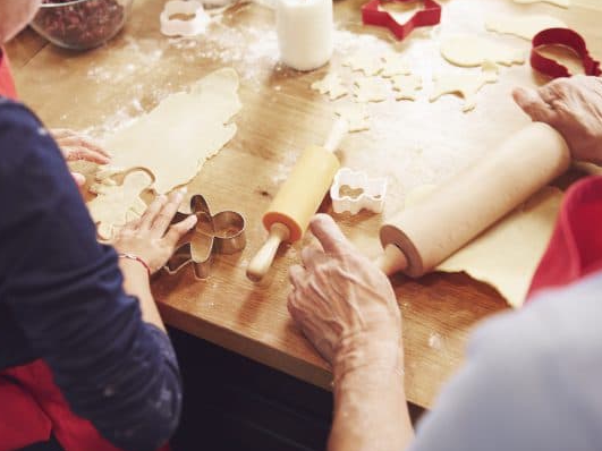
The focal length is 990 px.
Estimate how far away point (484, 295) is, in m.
1.020
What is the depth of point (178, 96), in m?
1.245
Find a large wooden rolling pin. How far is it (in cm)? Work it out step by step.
Location: (473, 201)
Edge pixels: (380, 266), (561, 137)
Apparent size = sqrt((561 - 380)^2 + (266 - 137)^2) = 222 px
Real size ≈ 23.4 cm
Depth = focal length * real size / apparent size = 990 * 23.4 / 222 = 104.4 cm
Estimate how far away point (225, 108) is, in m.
1.221
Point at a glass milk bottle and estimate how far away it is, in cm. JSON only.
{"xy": [303, 6], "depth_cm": 120.4}
